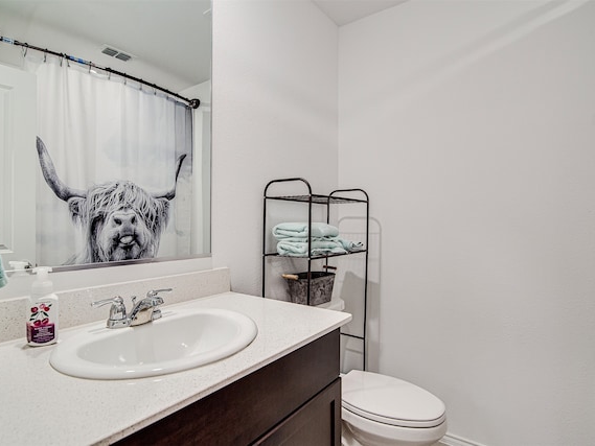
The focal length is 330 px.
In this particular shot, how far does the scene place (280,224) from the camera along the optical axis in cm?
152

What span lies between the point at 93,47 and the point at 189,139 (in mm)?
379

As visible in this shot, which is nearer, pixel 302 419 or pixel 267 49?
pixel 302 419

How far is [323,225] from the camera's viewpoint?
1.48 metres

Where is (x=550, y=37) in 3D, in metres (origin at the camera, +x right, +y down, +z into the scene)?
(1.08, -0.79, 1.42)

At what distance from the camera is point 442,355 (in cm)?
165

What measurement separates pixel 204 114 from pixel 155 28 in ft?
1.00

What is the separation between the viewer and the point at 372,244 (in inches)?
74.4

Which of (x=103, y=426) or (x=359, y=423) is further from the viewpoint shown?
(x=359, y=423)

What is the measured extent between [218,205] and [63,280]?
0.57 m

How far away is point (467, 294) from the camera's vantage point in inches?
62.5

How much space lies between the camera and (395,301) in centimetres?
180

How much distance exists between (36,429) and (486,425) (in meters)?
1.77

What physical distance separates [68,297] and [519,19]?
2.03 metres

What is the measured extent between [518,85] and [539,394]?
1.35m

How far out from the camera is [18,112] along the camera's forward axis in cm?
80

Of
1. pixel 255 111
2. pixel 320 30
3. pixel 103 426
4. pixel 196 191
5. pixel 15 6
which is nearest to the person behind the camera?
pixel 103 426

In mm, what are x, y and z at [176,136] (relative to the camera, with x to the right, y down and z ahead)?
(-430, -307, 1165)

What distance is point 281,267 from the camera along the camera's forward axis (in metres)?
1.62

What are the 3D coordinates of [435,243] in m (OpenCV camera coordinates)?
(0.70, 0.11, 1.68)

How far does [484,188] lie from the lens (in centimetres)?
156

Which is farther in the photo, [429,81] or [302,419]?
[429,81]

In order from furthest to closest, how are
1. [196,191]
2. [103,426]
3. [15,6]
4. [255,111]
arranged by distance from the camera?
[255,111]
[196,191]
[15,6]
[103,426]
